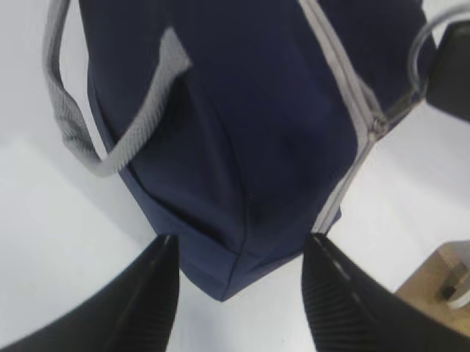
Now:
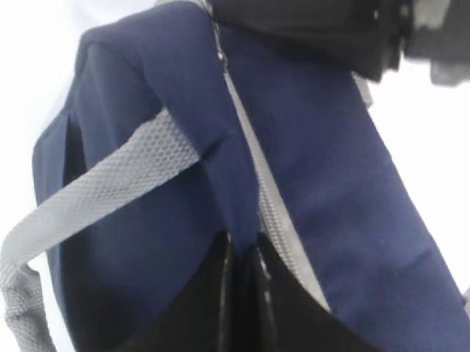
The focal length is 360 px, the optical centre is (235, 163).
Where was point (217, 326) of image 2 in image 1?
on the gripper
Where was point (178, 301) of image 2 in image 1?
on the gripper
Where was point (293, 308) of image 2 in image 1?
on the gripper
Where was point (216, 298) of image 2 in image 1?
on the gripper
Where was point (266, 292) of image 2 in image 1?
on the gripper
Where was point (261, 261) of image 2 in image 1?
on the gripper
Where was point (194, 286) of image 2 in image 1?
on the gripper
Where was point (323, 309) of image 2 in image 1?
on the gripper
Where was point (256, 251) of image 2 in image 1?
on the gripper
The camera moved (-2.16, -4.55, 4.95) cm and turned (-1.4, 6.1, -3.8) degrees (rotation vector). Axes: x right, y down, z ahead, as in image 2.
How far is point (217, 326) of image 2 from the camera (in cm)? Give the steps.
In image 1: it moves with the camera, so can't triangulate
Depth by eye ≈ 6.8 cm
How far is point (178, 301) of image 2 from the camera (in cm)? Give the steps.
In image 1: it moves with the camera, so can't triangulate
Depth by eye ≈ 7.8 cm
